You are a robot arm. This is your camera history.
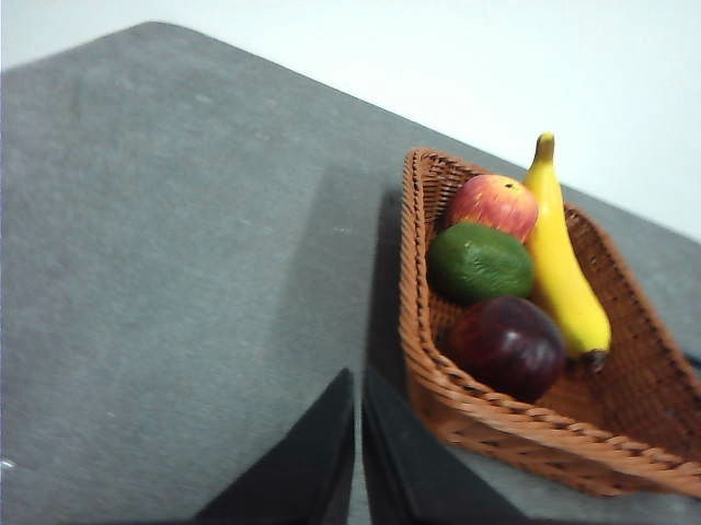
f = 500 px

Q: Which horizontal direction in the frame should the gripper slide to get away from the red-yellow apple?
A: Left.
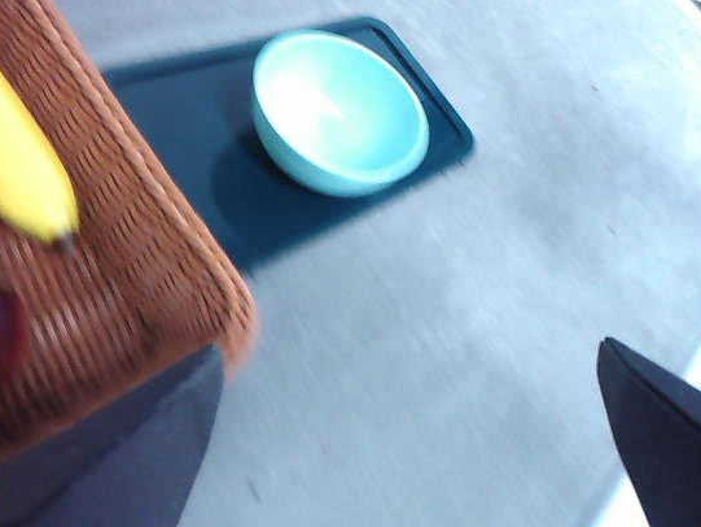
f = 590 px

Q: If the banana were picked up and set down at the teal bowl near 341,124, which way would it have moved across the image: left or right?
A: Right.
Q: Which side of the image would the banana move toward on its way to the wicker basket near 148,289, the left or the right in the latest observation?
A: Right.
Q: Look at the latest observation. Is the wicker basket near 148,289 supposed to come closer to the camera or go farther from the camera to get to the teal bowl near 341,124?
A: Farther.
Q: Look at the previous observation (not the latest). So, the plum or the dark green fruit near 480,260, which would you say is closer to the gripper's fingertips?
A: The plum.
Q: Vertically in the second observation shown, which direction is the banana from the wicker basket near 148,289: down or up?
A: Up.
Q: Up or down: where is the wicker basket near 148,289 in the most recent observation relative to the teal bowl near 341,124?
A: Down.
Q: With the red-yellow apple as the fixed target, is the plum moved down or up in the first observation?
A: Up.
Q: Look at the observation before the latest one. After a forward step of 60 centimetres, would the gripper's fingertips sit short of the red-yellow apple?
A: Nope.
